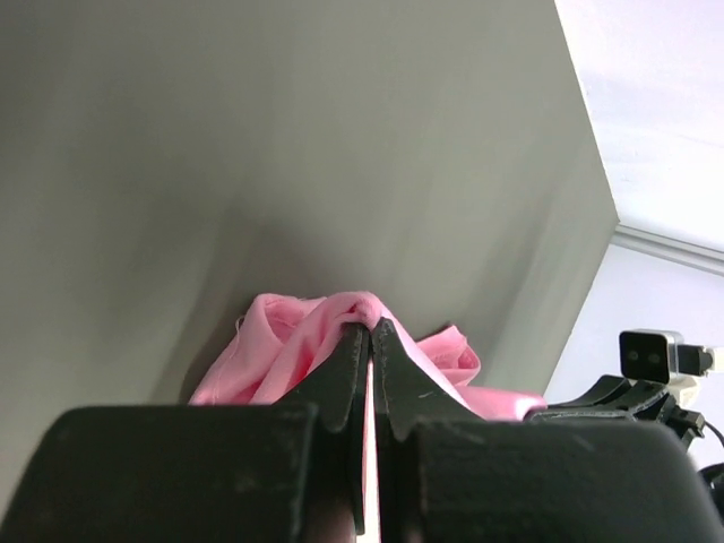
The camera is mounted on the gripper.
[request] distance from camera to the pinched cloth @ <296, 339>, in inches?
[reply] About 5.9 inches from the camera.
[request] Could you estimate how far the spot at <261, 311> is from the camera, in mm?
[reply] Looks like 162 millimeters.
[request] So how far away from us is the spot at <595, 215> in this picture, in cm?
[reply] Estimated at 55.2 centimeters.
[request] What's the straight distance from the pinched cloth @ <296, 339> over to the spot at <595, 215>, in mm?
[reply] That's roughly 516 millimeters.
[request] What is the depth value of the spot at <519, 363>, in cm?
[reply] Looks like 51.5 centimeters.
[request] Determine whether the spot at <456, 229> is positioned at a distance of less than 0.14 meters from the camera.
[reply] nope
